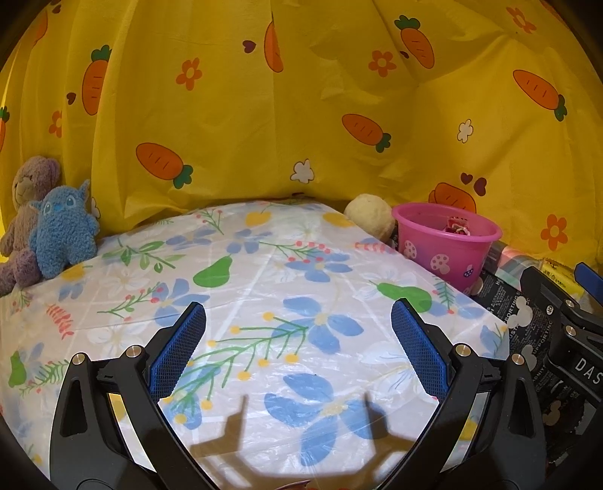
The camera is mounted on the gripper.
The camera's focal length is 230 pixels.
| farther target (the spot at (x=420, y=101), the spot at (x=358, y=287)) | The spot at (x=420, y=101) |
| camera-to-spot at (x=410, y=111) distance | 576 millimetres |
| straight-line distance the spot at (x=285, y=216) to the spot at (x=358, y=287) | 257 millimetres |
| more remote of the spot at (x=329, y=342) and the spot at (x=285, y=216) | The spot at (x=285, y=216) |
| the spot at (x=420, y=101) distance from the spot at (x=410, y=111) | 49 millimetres |
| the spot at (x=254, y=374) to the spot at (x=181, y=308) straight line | 142 millimetres |
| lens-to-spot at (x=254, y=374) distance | 194 millimetres |
